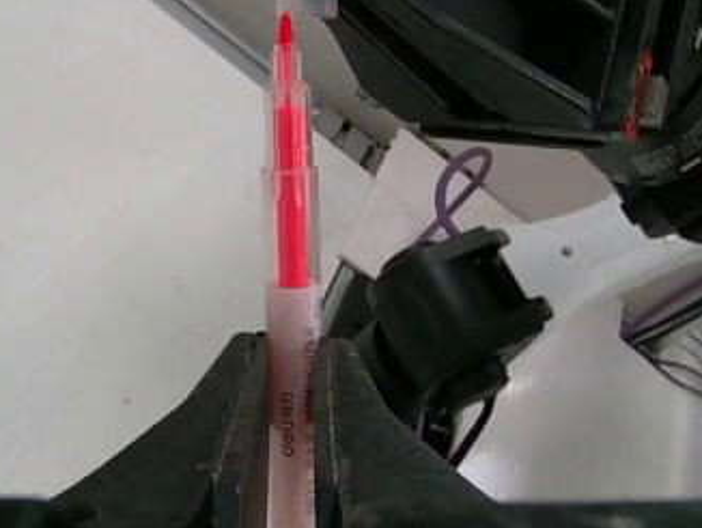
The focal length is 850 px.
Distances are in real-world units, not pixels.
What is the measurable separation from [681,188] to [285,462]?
0.716 ft

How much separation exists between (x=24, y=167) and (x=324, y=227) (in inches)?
8.64

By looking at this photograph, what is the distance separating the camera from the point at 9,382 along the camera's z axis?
417mm

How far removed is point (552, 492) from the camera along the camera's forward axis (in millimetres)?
605

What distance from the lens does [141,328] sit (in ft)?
1.581

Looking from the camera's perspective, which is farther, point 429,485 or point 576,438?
point 576,438

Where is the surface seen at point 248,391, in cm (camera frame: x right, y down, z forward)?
(-1.4, 1.7, 11.3)

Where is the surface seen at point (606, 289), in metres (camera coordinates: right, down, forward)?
(0.140, 0.014, 0.466)

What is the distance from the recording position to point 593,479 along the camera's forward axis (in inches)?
25.13

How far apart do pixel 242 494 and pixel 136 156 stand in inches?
19.49

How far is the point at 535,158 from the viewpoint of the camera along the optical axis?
2.467ft

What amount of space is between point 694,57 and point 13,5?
1.556 feet

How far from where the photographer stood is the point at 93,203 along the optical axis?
51.2 centimetres

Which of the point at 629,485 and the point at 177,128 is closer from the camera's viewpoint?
the point at 177,128

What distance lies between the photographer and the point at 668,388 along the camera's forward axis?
2.537 feet

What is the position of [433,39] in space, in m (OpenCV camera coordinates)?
(0.015, -0.041, 0.156)

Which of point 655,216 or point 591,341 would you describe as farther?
point 591,341

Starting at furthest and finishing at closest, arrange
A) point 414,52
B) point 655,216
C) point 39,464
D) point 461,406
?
point 461,406 > point 39,464 > point 655,216 > point 414,52

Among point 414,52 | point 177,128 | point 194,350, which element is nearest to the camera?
point 414,52

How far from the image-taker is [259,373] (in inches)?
4.84

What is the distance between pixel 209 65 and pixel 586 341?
39.4 centimetres

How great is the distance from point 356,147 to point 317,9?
0.594 m

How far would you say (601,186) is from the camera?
29.59 inches
